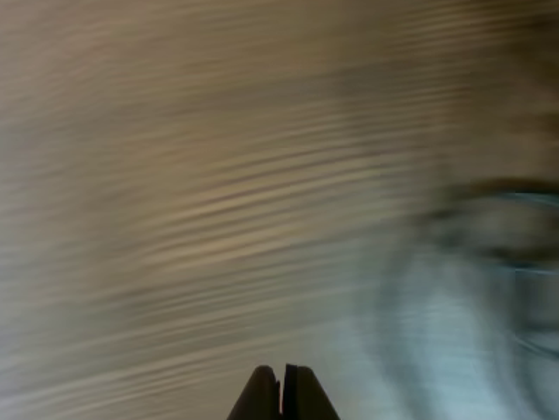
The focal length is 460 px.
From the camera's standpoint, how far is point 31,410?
0.135 metres

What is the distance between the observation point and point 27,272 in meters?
0.129

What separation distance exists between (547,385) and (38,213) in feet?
0.647

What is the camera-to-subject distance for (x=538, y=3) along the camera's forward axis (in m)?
0.154

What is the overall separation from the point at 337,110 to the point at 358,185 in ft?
0.081

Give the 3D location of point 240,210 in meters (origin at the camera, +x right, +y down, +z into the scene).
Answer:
(-0.012, 0.000, 0.141)

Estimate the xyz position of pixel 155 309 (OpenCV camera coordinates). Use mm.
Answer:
(-38, 30, 139)

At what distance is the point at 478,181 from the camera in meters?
0.159

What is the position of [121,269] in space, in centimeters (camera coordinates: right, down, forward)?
(-4.7, 1.8, 13.5)

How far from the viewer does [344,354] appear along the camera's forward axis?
0.157 metres

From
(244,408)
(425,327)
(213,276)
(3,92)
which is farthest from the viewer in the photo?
(425,327)

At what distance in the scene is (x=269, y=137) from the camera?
140 millimetres

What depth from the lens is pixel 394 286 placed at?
0.158m

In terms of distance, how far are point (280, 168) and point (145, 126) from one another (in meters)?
0.042

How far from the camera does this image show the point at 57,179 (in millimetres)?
128

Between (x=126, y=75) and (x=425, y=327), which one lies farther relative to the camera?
(x=425, y=327)

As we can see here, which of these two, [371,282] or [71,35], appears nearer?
[71,35]

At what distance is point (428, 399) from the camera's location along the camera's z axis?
0.554 ft

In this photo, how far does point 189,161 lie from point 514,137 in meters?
0.113

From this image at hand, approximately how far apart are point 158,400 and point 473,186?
0.419 ft

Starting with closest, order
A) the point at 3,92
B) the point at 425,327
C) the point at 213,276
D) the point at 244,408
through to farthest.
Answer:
the point at 244,408
the point at 3,92
the point at 213,276
the point at 425,327

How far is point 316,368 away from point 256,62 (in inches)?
4.00

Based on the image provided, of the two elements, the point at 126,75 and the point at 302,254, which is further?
the point at 302,254
